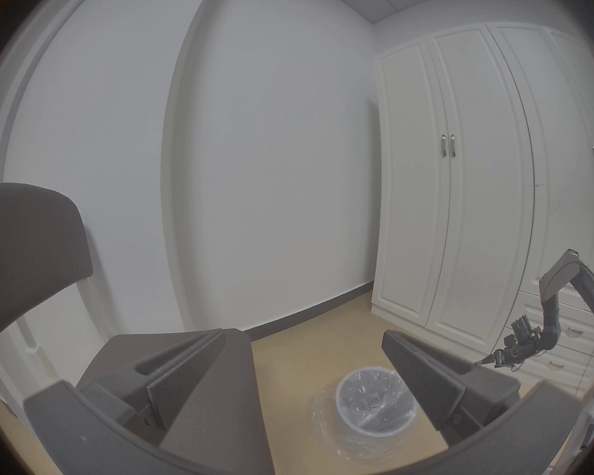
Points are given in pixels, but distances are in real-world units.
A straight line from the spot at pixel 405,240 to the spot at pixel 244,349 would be 93.6 cm long.
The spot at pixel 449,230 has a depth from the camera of 66.9 cm.
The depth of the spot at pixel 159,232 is 37.3 cm.
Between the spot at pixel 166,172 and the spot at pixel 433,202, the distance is 111.7 cm.
